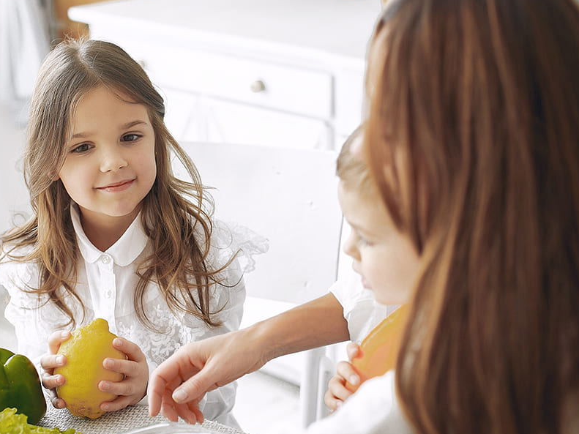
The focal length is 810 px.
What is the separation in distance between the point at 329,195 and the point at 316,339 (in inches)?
12.8

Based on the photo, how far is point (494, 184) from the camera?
471mm

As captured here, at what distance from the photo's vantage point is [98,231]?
125cm

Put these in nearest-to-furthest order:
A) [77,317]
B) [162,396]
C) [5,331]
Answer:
1. [162,396]
2. [77,317]
3. [5,331]

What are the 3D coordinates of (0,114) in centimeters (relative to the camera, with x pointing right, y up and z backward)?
(-92, 32, -259)

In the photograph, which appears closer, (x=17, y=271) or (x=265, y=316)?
(x=17, y=271)

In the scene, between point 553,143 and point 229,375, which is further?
point 229,375

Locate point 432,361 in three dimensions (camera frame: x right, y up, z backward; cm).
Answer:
(9, -9, -49)

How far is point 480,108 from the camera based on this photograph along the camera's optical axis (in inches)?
18.4

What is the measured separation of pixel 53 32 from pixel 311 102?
132cm

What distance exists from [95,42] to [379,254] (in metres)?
0.74

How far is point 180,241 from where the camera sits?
4.03 ft

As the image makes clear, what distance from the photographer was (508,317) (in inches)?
18.8

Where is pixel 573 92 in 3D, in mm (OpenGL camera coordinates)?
(166, 73, -480)

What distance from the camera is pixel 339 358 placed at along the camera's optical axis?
6.17ft

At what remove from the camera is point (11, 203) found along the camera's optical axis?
267 centimetres

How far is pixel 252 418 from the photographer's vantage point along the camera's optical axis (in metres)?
2.04

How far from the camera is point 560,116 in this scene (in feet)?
1.55

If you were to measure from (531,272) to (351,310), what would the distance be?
22.2 inches

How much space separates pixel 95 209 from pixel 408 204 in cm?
73

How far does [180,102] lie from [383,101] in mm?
1579

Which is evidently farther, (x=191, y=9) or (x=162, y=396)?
(x=191, y=9)

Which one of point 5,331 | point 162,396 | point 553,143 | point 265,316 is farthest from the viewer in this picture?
point 5,331
